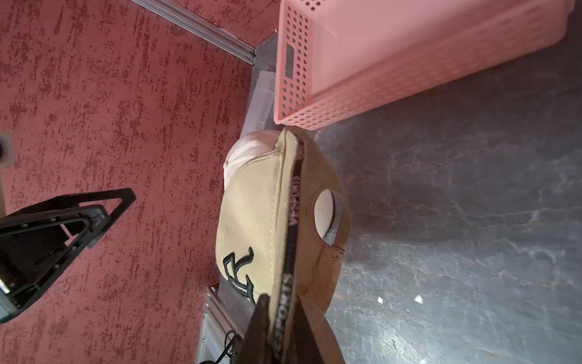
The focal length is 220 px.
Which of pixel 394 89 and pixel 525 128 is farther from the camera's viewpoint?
pixel 394 89

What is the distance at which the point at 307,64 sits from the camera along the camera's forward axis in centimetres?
45.3

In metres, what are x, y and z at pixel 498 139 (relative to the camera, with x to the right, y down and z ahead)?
(0.209, -0.040, 0.242)

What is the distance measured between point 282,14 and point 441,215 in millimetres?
417

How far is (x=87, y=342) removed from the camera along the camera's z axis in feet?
1.704

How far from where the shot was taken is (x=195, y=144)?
65.2cm

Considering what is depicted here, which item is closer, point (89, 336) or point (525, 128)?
point (525, 128)

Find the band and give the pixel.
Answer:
[286,280]

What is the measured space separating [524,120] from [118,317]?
32.97 inches

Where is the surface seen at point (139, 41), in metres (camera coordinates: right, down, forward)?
(-0.389, -0.333, 0.542)

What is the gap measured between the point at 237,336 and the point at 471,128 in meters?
0.578

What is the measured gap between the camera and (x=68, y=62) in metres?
0.458

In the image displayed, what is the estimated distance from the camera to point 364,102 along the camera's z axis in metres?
0.323

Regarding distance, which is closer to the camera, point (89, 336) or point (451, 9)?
point (451, 9)

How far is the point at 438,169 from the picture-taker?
278 millimetres

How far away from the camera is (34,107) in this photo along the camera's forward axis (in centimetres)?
43.0

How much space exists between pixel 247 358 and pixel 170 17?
75.7 centimetres

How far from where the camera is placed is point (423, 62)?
240 millimetres
